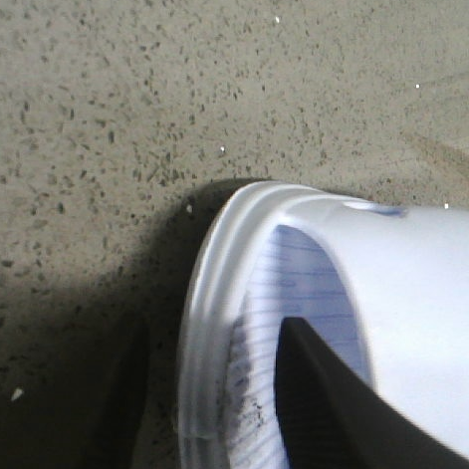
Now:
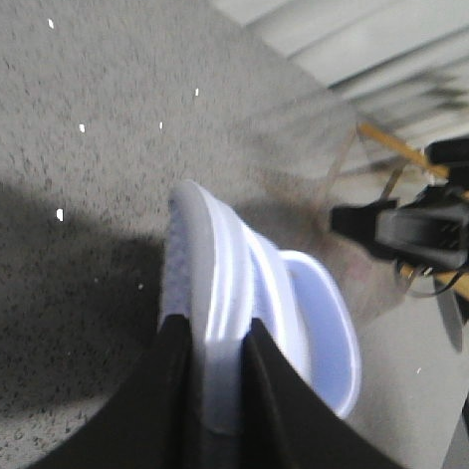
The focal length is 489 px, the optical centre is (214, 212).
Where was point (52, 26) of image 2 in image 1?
out of view
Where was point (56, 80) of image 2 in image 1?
[332, 20]
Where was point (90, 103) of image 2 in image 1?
[360, 53]
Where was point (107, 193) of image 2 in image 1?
[372, 173]
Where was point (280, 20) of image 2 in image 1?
out of view
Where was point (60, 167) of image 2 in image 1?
[334, 137]
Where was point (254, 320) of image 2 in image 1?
moved
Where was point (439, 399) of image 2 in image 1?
out of view
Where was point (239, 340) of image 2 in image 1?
moved
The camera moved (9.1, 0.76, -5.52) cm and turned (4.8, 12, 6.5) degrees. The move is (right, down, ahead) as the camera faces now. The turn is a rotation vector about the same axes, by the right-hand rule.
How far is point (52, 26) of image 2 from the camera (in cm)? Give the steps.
Same point in image 1: out of view, so can't triangulate
Estimated depth ≈ 30.5 cm
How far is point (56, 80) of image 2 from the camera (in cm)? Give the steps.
Same point in image 1: (332, 20)
Lens distortion: small
Corrected for the turn = (332, 20) rotated by (-4.8, -12, -6.5) degrees = (207, 64)
Disparity in x = 207 − 56 = 151 px
Pixels from centre = 207 − 214 = -7 px
Depth = (focal length × move right − pixels from centre × move ahead) / disparity = (489 × 9.1 − (-7) × (-5.52)) / 151 = (4449.9 − 38.64) / 151 = 4411.26 / 151 = 29.2 cm
